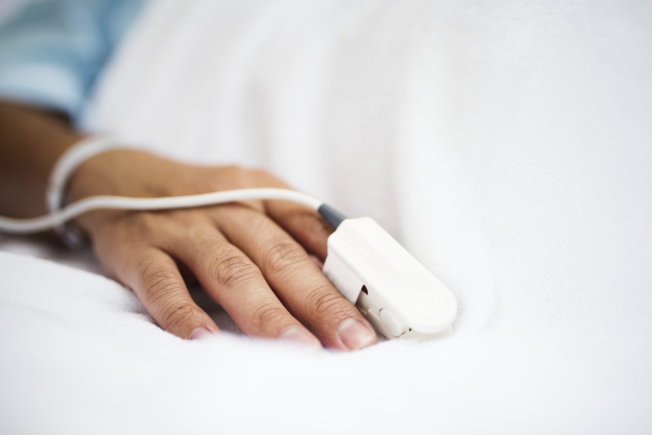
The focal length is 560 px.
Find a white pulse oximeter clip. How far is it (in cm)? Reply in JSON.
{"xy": [385, 280], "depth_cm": 19.4}
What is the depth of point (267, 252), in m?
0.23
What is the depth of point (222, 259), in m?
0.23
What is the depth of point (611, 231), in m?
0.21
